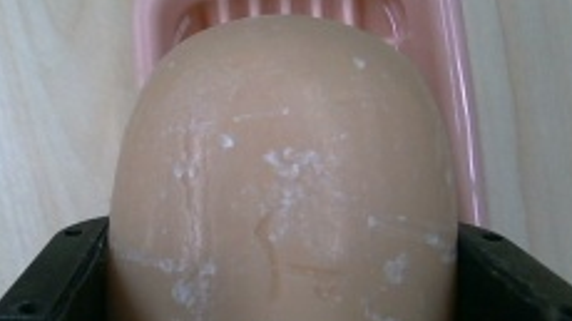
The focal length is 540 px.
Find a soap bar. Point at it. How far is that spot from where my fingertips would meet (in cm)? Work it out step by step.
Where the fingertips would meet: pixel (263, 245), depth ≈ 11.2 cm
Soap bar: pixel (282, 240), depth ≈ 6.8 cm
Forward = object depth - fingertip depth = 6.8 - 11.2 = -4.4 cm
Right of the fingertips ≈ -0.1 cm
Down from the fingertips ≈ -0.3 cm
Distance = √(forward² + right² + down²) = √((-4.4)² + (-0.1)² + (-0.3)²) = 4.4 cm
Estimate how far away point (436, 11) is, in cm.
13.9
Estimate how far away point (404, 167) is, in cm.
7.1
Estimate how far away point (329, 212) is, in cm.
6.8
